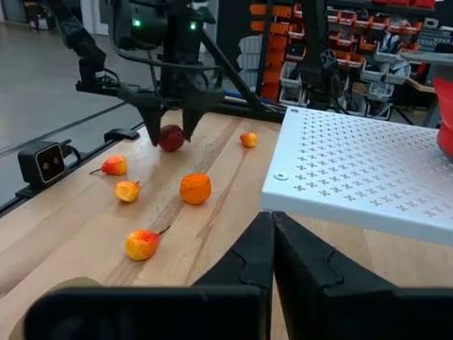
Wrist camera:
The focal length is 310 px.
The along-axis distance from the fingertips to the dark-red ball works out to 426 millimeters.
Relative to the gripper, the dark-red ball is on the left.
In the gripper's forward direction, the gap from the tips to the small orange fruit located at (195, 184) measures 267 millimeters.
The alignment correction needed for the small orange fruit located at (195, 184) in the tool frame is 69 millimeters left and 99 millimeters down.
